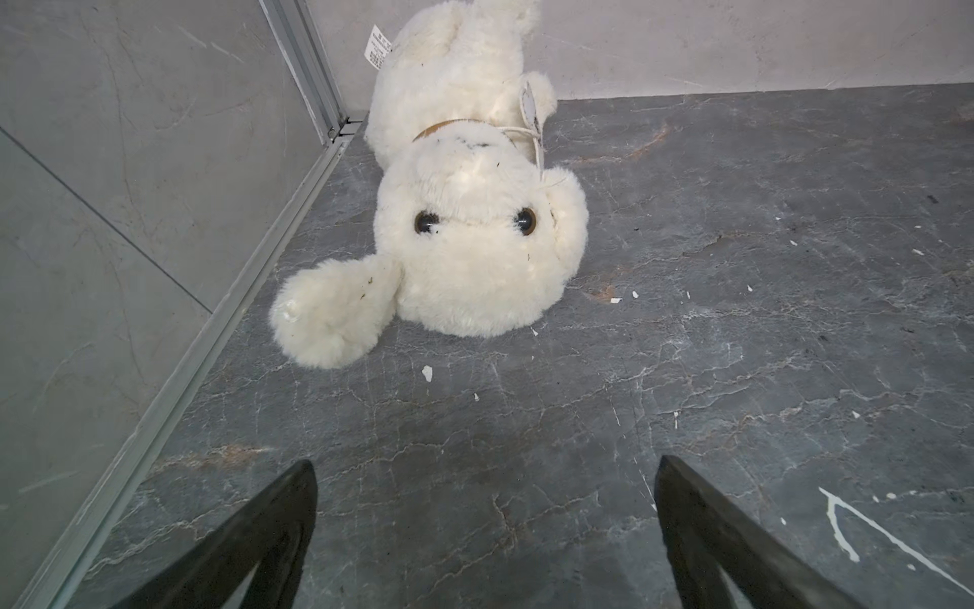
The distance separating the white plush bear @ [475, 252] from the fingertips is four inches.
